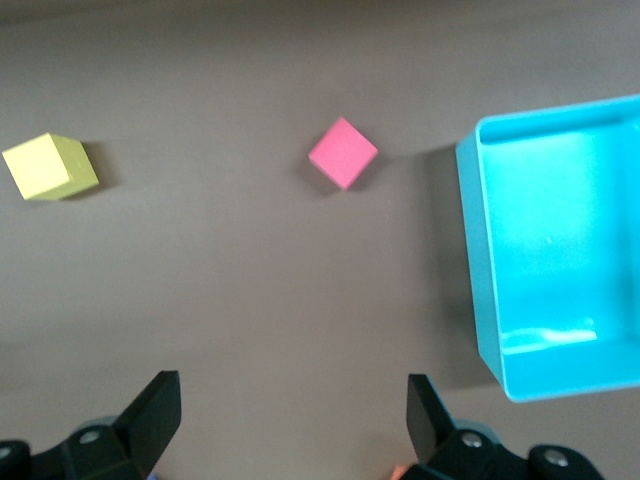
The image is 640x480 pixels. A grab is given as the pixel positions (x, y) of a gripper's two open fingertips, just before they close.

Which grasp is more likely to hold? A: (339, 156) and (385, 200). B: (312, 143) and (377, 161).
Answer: B

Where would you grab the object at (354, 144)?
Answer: [[318, 135], [366, 177]]

